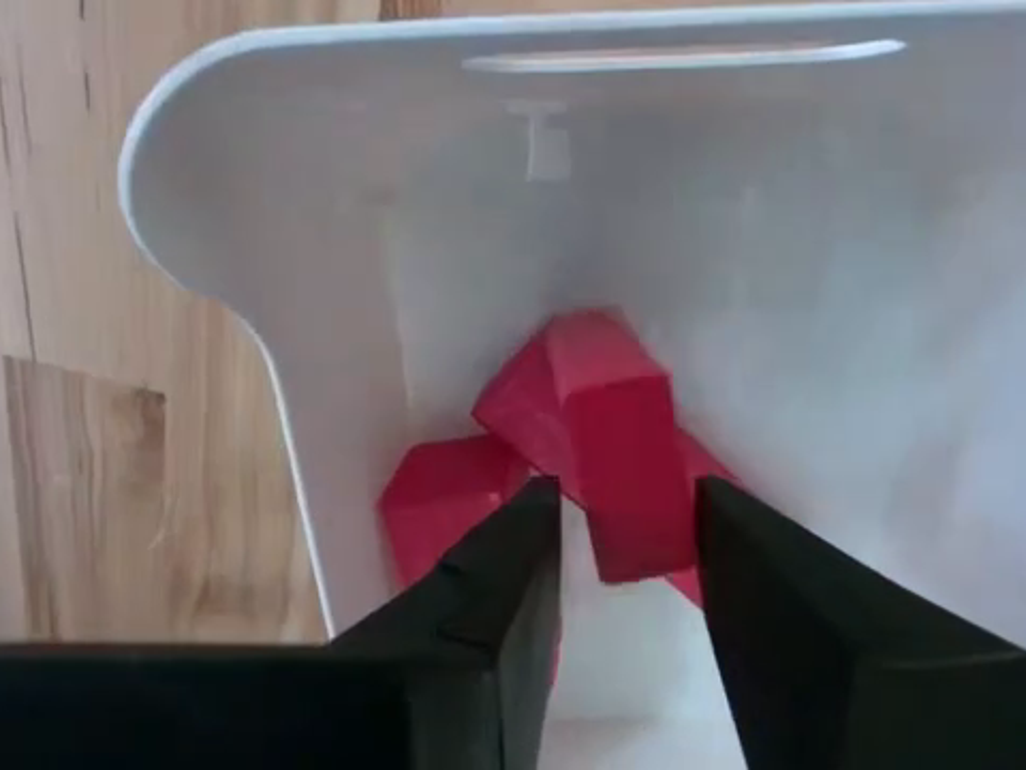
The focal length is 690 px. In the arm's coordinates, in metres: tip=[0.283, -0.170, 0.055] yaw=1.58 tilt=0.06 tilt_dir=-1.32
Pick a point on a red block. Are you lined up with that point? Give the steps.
Red block: pixel (618, 437)
Where the gripper would land: (639, 512)
Offset right in the image ≈ -0.003 m
Offset up in the image ≈ 0.014 m
Image right, in the arm's axes = (cos(yaw), sin(yaw)) = (cos(1.58), sin(1.58)) = (-0.009, 1.000)
Image up, in the arm's axes = (-sin(yaw), cos(yaw)) = (-1.000, -0.009)
Move = offset right · image right + offset up · image up = -0.003 · (-0.009, 1.000) + 0.014 · (-1.000, -0.009) = (-0.014, -0.003) m
New position = tip + move = (0.283, -0.170) + (-0.014, -0.003) = (0.269, -0.173) m
Distance to move = √((-0.014)² + (-0.003)²) = 0.014 m
Lined up (within 0.02 m)? 0.014 < 0.02, so yes
